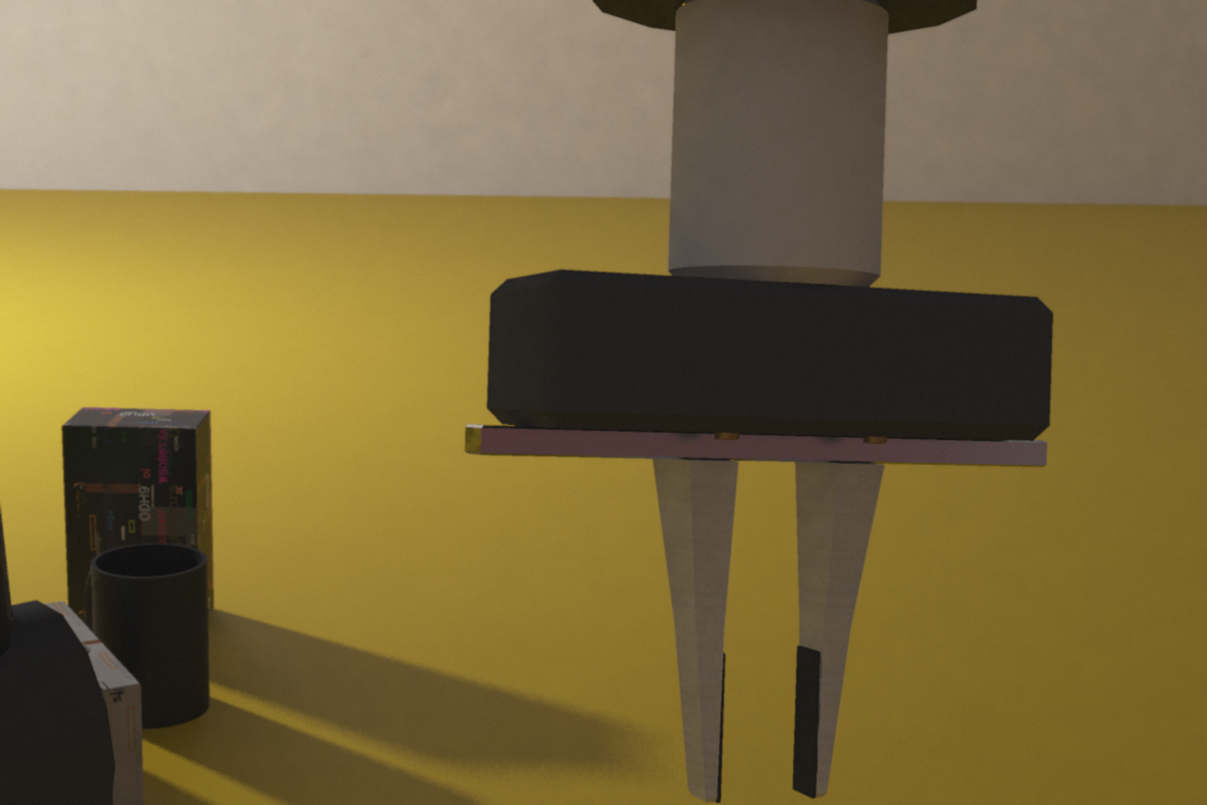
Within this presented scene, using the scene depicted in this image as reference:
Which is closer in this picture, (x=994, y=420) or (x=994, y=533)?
(x=994, y=420)

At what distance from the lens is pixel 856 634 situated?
4.949ft

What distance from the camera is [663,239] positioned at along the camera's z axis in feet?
12.08

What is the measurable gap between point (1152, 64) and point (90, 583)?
3.67m

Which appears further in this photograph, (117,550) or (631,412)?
(117,550)

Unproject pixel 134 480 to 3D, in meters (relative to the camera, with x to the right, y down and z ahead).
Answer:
(-0.361, 0.060, 1.432)

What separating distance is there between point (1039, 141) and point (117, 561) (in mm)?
3516

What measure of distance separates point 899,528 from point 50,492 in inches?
32.80

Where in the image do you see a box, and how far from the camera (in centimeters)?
(135, 485), 143.3 centimeters

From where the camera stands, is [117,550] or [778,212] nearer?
[778,212]

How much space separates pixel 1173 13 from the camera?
4.44 metres

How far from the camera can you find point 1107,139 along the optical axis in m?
4.49

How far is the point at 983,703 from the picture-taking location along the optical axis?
1.37 meters

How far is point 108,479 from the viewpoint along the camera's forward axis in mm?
1432

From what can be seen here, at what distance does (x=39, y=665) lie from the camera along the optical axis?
75.9cm

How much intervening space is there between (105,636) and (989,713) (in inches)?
24.88

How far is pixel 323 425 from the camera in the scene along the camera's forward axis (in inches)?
83.88

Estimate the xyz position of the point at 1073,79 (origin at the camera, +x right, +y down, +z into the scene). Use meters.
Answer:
(1.122, -0.771, 4.439)
